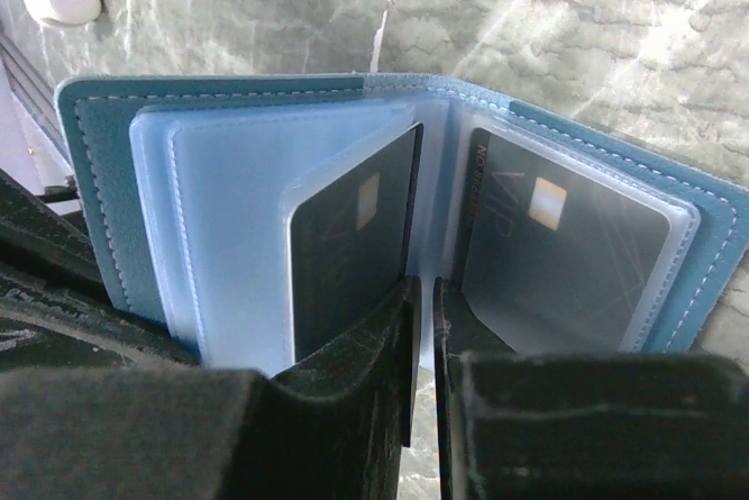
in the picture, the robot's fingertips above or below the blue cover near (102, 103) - Below.
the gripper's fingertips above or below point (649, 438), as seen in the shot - Above.
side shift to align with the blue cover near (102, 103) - Left by 2.2 inches.
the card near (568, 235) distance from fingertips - 2.1 inches.
